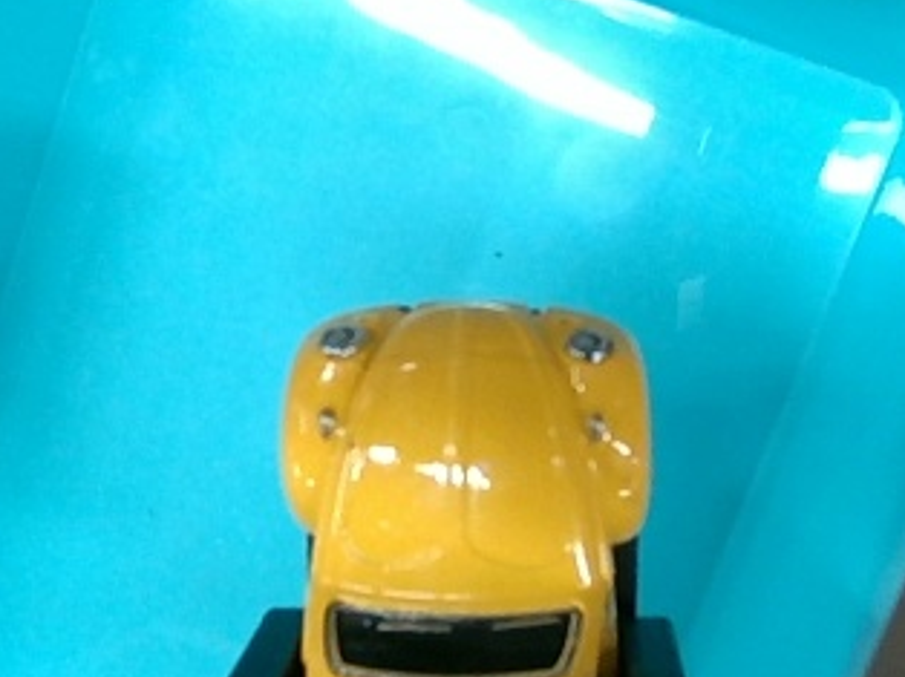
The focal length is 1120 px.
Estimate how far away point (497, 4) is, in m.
0.304
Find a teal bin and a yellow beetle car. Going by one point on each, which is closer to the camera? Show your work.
Teal bin: pixel (211, 30), depth ≈ 31.0 cm
Yellow beetle car: pixel (465, 442), depth ≈ 13.6 cm
Depths: 13.6 < 31.0
Closer to the camera: yellow beetle car
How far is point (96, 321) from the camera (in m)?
0.322
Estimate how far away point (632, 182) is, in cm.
30.7
